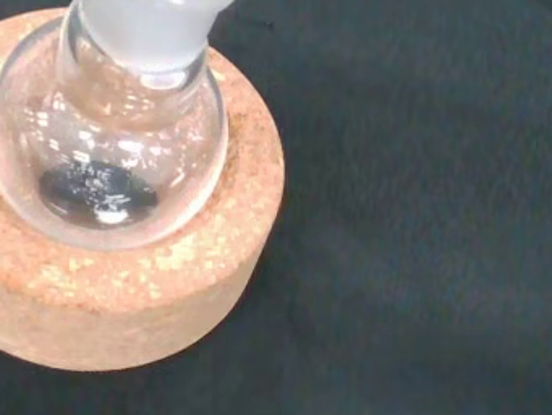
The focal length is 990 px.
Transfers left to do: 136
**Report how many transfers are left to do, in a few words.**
136 transfers left

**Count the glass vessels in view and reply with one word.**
One

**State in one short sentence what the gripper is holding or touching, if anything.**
No gripper is visible, and nothing in view appears to be held.

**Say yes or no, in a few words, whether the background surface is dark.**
Yes, it is dark.

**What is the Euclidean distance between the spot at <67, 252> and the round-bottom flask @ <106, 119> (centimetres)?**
approximately 2.7 centimeters

